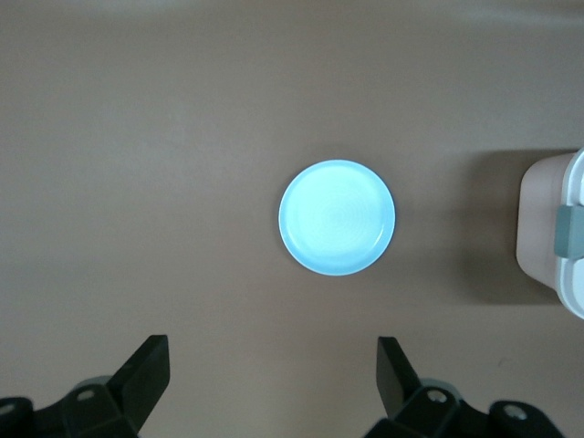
The light blue plate is approximately 18.7 cm in width.
